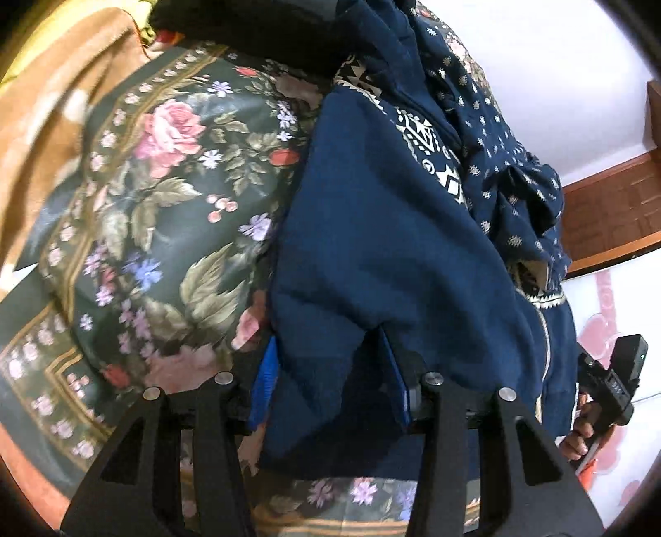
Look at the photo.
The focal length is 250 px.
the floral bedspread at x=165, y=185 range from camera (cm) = 11.6
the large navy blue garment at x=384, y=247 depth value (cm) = 12.2
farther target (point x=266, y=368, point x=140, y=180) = point x=140, y=180
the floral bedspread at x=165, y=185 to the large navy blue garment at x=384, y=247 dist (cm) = 12.6
